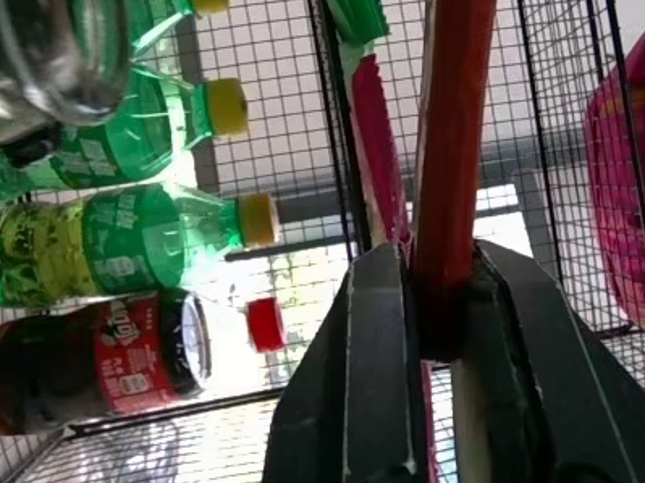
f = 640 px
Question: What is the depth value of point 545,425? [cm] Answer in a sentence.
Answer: Point 545,425 sits 6.2 cm from the camera.

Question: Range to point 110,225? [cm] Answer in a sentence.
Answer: Along the camera's viewing axis, point 110,225 is 34.2 cm out.

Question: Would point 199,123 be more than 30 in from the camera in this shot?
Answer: No

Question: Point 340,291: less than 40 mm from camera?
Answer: No

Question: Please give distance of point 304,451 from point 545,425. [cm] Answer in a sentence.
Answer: The Euclidean distance from point 304,451 to point 545,425 measures 2.4 cm.

